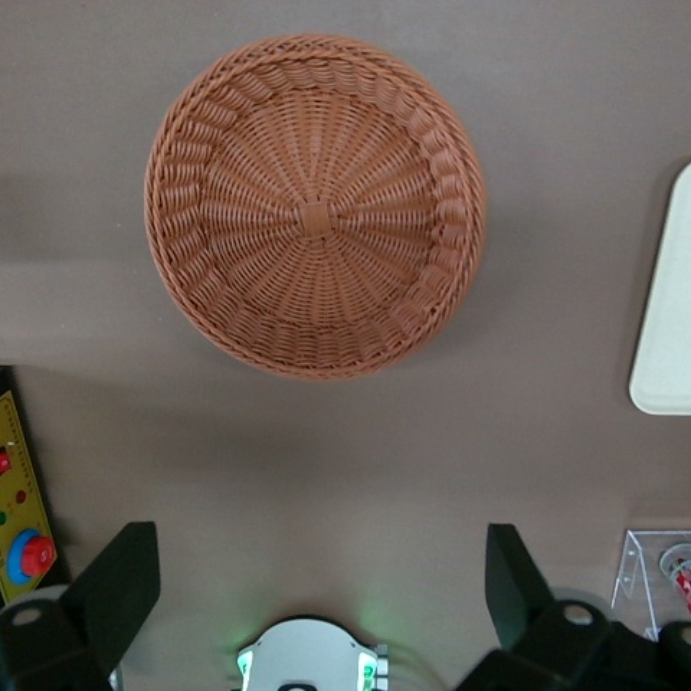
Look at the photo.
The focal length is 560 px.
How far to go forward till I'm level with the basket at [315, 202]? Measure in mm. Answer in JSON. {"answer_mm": 380}
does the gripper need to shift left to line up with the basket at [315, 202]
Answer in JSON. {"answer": true}
